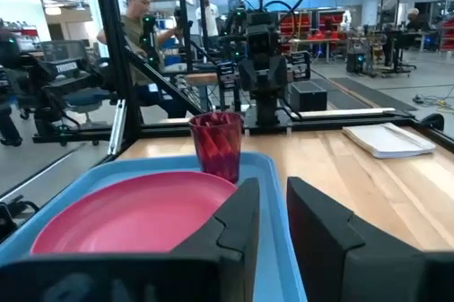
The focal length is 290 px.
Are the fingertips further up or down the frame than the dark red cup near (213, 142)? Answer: Down.
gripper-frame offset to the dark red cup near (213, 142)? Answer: Left by 7.0 centimeters, then down by 10.6 centimeters, then forward by 33.2 centimeters.
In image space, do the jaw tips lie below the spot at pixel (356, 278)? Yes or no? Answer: No.
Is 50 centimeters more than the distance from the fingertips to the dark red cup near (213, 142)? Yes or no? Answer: Yes.
